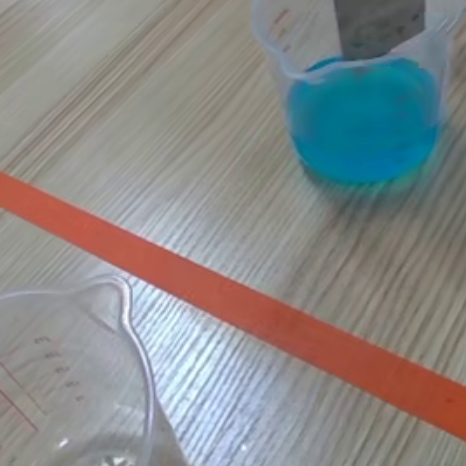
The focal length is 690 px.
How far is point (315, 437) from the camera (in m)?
0.258
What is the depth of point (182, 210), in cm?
35.3
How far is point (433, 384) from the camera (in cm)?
26.2
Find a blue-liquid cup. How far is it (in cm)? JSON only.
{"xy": [367, 117], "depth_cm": 30.0}
